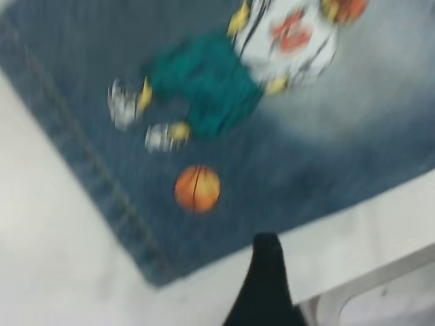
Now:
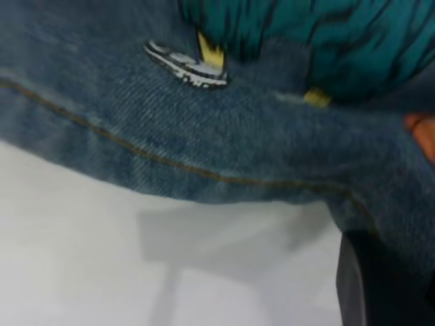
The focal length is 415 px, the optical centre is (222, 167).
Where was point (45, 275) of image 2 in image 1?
[81, 194]
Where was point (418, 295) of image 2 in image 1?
on the gripper
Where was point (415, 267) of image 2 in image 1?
on the gripper
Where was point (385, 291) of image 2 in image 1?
on the gripper
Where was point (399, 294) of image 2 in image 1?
on the gripper
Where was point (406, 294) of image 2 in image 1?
on the gripper
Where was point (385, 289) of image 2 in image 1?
on the gripper
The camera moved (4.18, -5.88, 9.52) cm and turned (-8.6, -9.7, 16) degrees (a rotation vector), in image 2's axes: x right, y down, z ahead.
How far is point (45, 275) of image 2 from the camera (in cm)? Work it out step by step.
Match in image 1: (81, 194)
Lens distortion: small
Without the rotation = (81, 194) rotated by (8.6, 9.7, -16) degrees = (159, 159)
Shift in y = 159 - 275 = -116 px
Pixels from centre = 159 - 167 = -8 px
Depth = (focal length * move down - pixels from centre * move ahead) / shift = (415 * (-5.88) - (-8) * 9.52) / (-116) = (-2440.2 - (-76.16)) / (-116) = -2364.04 / (-116) = 20.4 cm
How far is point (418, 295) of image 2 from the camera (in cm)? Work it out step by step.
Match in image 1: it moves with the camera, so can't triangulate
Estimated depth ~ 9.3 cm
